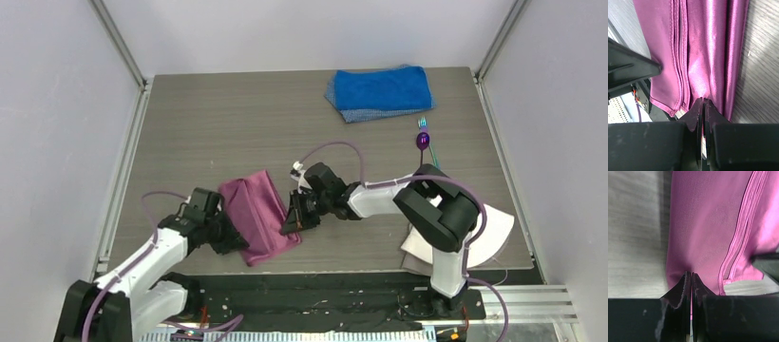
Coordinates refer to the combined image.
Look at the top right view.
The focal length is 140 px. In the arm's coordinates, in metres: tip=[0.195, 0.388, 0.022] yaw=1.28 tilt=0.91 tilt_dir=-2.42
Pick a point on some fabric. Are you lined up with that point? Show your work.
Fabric: at (706, 46)
Where the gripper would land if it went straight down: (707, 100)
Error right in the picture: about 0.010 m
Error up in the picture: about 0.060 m
Picture right, in the arm's axes = (cos(yaw), sin(yaw)) = (cos(1.28), sin(1.28)) = (0.287, 0.958)
Picture up, in the arm's axes = (-sin(yaw), cos(yaw)) = (-0.958, 0.287)
Move = error right * picture right + error up * picture up = 0.010 * (0.287, 0.958) + 0.060 * (-0.958, 0.287) = (-0.055, 0.027) m
Target = tip + move = (0.195, 0.388) + (-0.055, 0.027) = (0.140, 0.415) m
Length of the move = sqrt((-0.055)^2 + 0.027^2) = 0.061 m
Lined up (within 0.02 m)? 0.061 >= 0.02, so no
